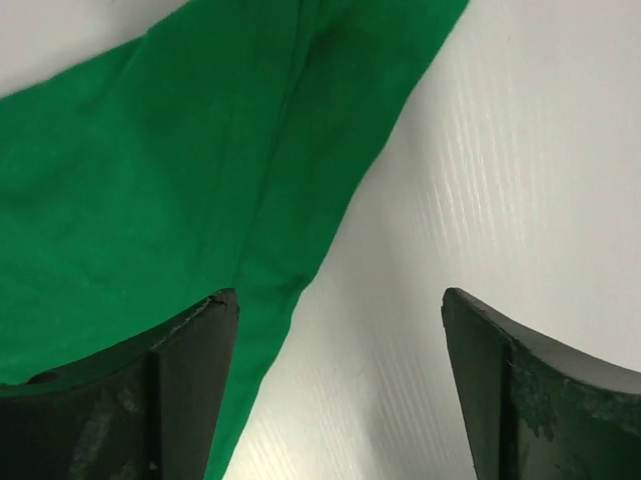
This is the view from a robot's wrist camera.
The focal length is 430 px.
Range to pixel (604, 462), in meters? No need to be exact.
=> 0.06 m
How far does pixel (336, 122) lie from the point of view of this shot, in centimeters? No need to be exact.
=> 21 cm
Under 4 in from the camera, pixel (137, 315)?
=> no
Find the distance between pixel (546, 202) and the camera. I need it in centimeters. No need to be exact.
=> 23 cm
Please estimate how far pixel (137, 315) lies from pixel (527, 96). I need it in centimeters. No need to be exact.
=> 23 cm
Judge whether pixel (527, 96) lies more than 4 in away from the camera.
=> yes
